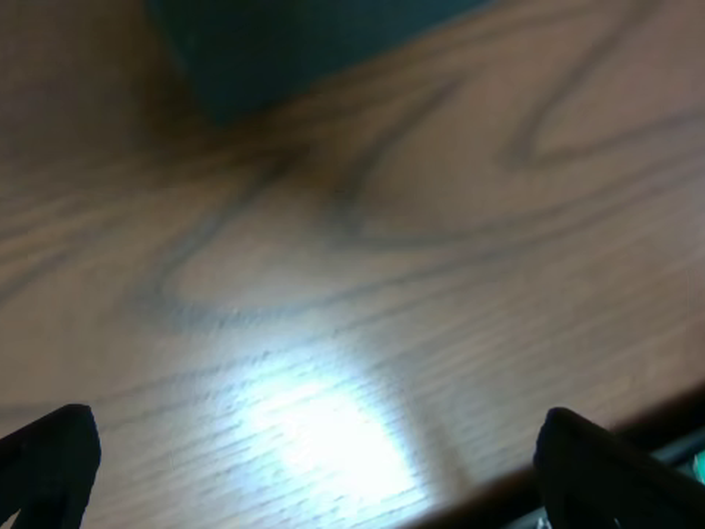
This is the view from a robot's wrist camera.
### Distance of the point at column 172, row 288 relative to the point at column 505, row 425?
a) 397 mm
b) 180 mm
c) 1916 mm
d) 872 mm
b

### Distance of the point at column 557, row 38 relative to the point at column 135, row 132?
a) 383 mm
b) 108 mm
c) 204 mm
c

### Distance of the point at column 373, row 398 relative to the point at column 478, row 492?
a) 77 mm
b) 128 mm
a

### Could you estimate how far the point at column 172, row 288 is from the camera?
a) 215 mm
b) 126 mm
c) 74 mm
a

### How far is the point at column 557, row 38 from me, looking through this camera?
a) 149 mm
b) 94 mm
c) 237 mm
c

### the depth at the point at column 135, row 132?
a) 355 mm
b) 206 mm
b

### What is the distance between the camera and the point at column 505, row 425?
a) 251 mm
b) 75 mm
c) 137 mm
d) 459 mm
a

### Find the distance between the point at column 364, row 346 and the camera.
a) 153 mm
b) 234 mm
b

